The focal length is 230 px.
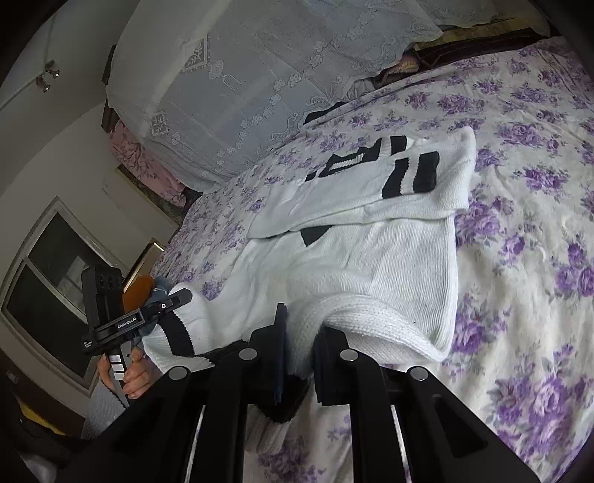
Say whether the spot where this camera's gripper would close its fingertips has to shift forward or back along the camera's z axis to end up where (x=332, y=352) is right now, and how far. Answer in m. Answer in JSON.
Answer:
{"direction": "back", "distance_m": 0.047}

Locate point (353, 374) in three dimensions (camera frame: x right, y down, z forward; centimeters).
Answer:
(1.9, 4.2, 6.9)

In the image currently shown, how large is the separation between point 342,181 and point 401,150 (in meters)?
0.10

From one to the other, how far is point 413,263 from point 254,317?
0.18 m

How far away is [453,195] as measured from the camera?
0.16m

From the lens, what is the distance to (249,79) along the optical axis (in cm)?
63.5

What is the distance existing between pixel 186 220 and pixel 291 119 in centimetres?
81.1

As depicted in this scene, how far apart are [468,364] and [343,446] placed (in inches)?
3.63

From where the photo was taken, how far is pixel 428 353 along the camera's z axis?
0.10m

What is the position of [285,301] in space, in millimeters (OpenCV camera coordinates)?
(-14, 50, 228)

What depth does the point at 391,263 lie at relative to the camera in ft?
0.57

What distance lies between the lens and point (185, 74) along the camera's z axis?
634 millimetres

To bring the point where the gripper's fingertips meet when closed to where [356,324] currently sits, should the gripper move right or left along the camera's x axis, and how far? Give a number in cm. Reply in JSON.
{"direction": "right", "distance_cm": 2.6}

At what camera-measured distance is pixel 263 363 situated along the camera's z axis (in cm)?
7.6

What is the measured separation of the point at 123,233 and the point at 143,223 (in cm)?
19.7

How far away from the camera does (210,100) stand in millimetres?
728

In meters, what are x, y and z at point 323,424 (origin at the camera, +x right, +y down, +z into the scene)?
(0.017, 0.117, 0.122)

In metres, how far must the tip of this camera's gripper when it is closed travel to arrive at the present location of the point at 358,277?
0.07

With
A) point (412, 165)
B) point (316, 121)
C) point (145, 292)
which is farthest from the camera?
point (316, 121)

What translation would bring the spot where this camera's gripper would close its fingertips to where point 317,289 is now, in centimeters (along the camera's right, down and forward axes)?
(1.5, -0.4, 6.7)

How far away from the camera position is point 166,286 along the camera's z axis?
594 millimetres

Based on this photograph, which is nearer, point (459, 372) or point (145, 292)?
point (459, 372)

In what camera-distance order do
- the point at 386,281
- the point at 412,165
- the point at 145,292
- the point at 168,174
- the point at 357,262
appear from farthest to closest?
the point at 168,174
the point at 145,292
the point at 412,165
the point at 357,262
the point at 386,281

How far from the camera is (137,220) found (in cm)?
152.3

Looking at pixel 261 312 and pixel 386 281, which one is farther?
pixel 261 312

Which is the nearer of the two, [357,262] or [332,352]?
[332,352]
